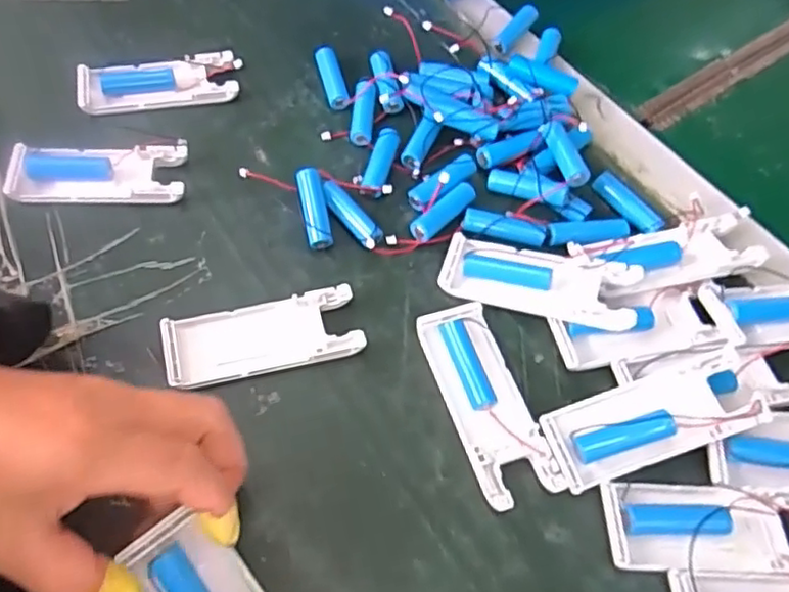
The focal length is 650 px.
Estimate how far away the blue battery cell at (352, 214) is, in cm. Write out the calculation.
Opposite edges: (323, 184), (376, 243)
Real size ≈ 4.9 cm
Apparent size = sqrt((376 - 323)^2 + (243 - 184)^2) = 79 px
Distance = focal length * real size / apparent size = 650 * 4.9 / 79 = 40.3 cm
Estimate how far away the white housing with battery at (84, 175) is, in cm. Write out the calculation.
Opposite edges: (2, 188), (185, 184)
Real size ≈ 11.5 cm
Apparent size = sqrt((185 - 2)^2 + (188 - 184)^2) = 183 px
Distance = focal length * real size / apparent size = 650 * 11.5 / 183 = 40.8 cm
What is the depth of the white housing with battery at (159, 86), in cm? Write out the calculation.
Opposite edges: (76, 81), (243, 65)
Real size ≈ 11.7 cm
Apparent size = sqrt((243 - 76)^2 + (81 - 65)^2) = 168 px
Distance = focal length * real size / apparent size = 650 * 11.7 / 168 = 45.3 cm
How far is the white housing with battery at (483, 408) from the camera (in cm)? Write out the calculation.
Opposite edges: (421, 315), (514, 507)
Real size ≈ 11.2 cm
Apparent size = sqrt((514 - 421)^2 + (507 - 315)^2) = 213 px
Distance = focal length * real size / apparent size = 650 * 11.2 / 213 = 34.2 cm
